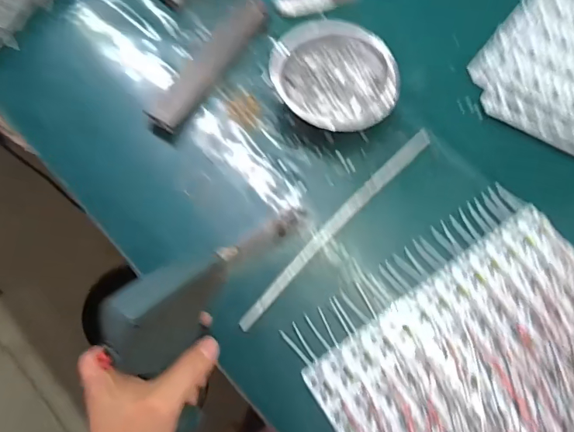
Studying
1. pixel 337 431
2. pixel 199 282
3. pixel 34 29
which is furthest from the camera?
pixel 34 29

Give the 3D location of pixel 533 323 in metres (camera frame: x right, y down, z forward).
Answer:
(0.230, 0.100, 0.430)

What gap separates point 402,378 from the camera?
16.18 inches

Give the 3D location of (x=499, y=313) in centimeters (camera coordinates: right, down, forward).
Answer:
(20.0, 9.2, 43.4)

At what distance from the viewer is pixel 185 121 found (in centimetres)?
49.5

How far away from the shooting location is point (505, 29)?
54.0 centimetres

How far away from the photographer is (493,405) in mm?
401

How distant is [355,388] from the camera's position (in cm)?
40.8

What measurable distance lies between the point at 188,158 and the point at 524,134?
37.0 centimetres

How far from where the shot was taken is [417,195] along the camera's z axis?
1.559 feet

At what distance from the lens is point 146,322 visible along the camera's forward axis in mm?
288

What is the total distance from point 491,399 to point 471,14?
1.431ft

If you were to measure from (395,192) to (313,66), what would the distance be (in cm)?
17.2

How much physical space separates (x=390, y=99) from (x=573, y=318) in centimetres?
27.4

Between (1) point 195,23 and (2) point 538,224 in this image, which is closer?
(2) point 538,224

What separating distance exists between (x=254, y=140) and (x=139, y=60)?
165 millimetres

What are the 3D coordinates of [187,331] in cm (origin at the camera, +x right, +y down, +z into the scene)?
(-7.0, 8.0, 32.1)

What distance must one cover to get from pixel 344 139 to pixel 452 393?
270 mm

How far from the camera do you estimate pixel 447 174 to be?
0.48 meters

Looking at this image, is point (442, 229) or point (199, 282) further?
point (442, 229)

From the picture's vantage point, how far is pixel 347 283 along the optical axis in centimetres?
43.8

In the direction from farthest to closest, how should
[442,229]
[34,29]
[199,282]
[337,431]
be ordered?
[34,29] > [442,229] > [337,431] > [199,282]
